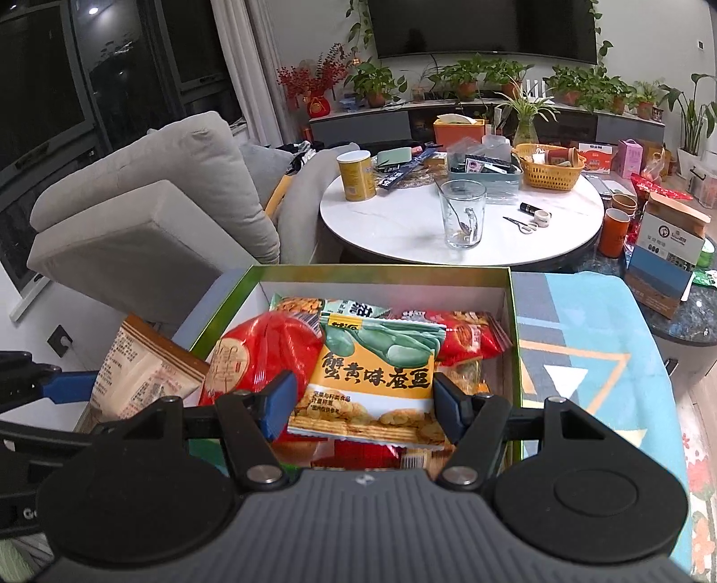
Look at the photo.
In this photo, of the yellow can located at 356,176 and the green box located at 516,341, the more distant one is the yellow can.
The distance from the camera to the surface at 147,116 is 49.8 inches.
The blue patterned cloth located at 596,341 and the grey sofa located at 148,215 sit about 21.9 inches from each other.
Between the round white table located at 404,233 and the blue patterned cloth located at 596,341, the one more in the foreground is the blue patterned cloth.
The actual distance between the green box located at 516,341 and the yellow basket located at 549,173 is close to 26.8 inches.
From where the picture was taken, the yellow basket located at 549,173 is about 27.2 inches away.
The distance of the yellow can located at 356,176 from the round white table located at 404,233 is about 8.9 inches.
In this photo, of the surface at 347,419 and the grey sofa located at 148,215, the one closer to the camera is the surface at 347,419.
